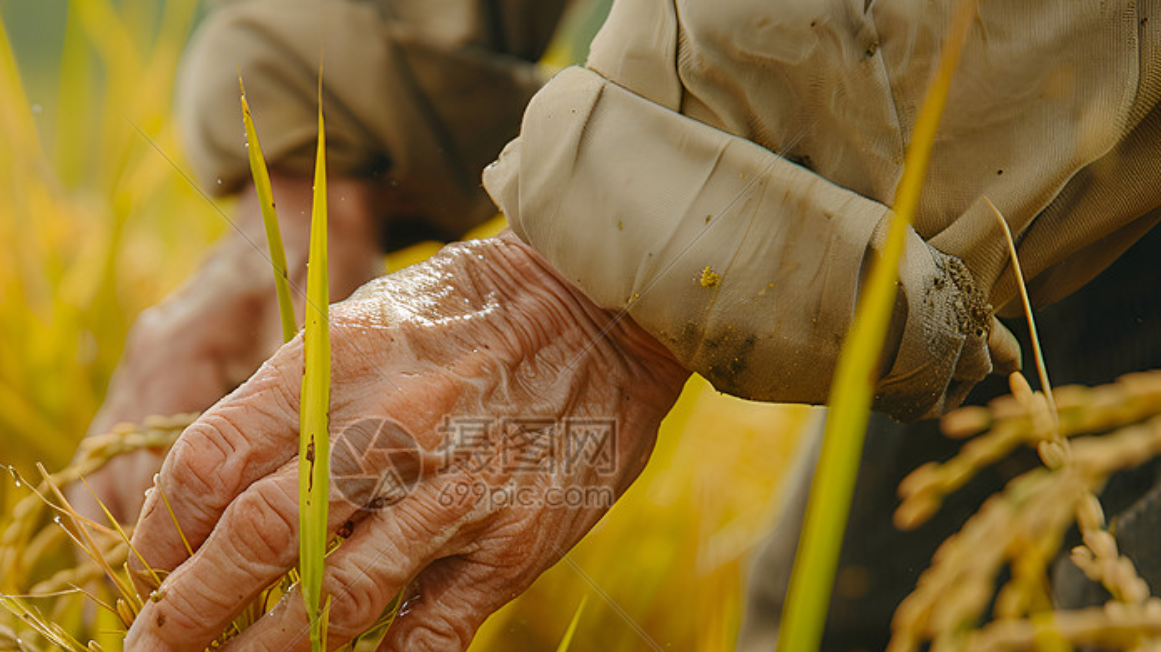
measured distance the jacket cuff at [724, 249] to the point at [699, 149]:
1.0 in.
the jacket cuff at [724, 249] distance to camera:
10.3 in.
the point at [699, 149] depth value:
10.3 in.
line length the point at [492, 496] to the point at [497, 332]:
2.0 in.
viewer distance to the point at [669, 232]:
10.3 in.
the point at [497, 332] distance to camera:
11.5 in.
